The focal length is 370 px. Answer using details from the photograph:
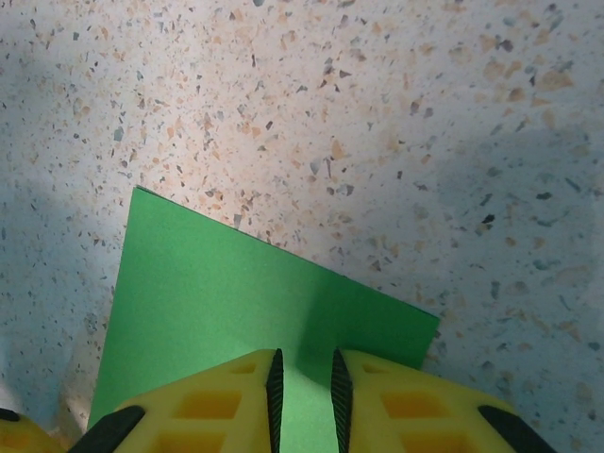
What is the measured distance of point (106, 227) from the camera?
128 mm

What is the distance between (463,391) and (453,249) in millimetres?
28

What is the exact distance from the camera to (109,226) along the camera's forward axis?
12.7 centimetres

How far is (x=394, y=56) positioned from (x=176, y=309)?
9.5 cm

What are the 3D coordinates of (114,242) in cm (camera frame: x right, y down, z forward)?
(-6.5, 0.4, 12.7)

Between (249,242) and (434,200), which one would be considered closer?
(434,200)

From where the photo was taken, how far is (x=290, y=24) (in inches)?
3.55

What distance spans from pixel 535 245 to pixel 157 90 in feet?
0.36

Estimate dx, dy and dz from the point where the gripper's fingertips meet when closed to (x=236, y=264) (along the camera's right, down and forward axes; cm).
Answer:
(-2.0, -2.5, 1.2)

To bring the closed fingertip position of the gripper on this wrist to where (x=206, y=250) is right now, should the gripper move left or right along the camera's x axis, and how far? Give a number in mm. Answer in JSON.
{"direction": "left", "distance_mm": 30}

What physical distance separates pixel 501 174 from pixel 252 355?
2.62 inches

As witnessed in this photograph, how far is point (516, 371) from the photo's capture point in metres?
0.08

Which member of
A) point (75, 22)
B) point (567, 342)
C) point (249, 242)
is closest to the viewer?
point (567, 342)

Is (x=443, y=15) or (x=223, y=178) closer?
(x=443, y=15)

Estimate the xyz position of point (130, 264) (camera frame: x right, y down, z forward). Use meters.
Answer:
(-0.058, 0.012, 0.124)

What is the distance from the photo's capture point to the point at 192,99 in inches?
4.17

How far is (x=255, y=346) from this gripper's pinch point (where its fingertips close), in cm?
1.9

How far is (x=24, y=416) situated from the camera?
6.03 inches

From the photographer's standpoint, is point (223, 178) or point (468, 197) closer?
point (468, 197)

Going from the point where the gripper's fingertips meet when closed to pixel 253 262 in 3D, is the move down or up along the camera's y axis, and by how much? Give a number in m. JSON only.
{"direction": "up", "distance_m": 0.026}

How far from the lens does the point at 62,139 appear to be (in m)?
0.13

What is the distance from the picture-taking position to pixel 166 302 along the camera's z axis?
4.67 inches

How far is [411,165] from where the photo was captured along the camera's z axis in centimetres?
8.1

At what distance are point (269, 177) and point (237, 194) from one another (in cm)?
1.1

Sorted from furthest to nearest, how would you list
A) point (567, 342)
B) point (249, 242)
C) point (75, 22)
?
point (75, 22) → point (249, 242) → point (567, 342)

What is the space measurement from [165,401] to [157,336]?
0.06m

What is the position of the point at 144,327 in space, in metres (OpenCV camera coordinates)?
(-0.054, 0.033, 0.125)
